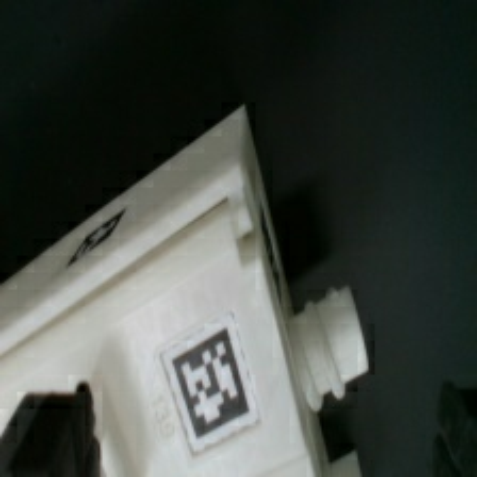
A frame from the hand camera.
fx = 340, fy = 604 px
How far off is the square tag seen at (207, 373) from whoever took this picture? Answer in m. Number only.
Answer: 0.112
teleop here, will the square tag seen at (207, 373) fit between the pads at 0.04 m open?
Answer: yep
